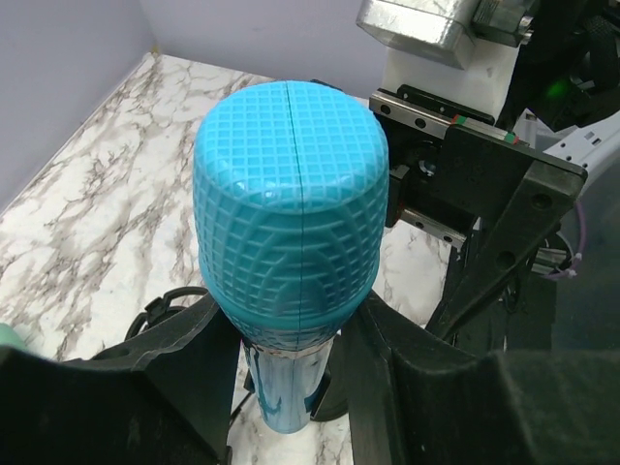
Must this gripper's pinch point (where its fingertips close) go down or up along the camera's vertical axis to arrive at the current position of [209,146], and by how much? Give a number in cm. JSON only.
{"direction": "up", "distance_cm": 3.5}

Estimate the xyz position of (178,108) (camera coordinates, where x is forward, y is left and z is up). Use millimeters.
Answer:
(748, 265, 254)

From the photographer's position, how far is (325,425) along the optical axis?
0.46m

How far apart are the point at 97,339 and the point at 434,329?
48.5 centimetres

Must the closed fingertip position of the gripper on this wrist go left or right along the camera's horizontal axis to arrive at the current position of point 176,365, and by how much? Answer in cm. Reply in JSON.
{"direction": "left", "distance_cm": 2.0}

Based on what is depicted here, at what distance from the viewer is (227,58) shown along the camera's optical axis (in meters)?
0.84

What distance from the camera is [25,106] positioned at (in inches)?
24.35

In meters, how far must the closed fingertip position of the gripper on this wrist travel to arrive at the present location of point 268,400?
0.05

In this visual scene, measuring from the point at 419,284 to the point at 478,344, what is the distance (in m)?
0.11

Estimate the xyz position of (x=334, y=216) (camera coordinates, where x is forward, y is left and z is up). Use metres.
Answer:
(0.068, -0.004, 0.004)

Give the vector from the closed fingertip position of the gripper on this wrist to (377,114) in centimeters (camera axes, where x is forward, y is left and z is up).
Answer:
(5.8, -4.2, 8.6)

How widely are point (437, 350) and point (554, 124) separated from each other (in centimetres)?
24.8

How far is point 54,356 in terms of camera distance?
499 millimetres

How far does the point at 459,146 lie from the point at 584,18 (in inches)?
4.73

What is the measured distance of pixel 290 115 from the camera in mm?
74

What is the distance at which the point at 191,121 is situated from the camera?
0.73m

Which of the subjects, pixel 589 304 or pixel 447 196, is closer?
pixel 447 196

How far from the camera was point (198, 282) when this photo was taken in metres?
0.55

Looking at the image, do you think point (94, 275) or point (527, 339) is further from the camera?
point (94, 275)

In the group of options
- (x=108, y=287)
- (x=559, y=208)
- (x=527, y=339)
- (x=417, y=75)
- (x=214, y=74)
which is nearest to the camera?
(x=559, y=208)

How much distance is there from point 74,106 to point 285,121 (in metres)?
0.81

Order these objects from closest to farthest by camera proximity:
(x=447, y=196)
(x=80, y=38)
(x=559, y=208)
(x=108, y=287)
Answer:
(x=559, y=208)
(x=447, y=196)
(x=108, y=287)
(x=80, y=38)

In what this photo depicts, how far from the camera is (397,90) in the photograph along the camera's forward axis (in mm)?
192

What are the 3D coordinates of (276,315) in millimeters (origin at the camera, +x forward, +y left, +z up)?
(86, 8, -18)

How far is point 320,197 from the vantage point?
2.56 inches

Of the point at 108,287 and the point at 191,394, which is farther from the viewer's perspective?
the point at 108,287

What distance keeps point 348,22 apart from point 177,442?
0.76 meters
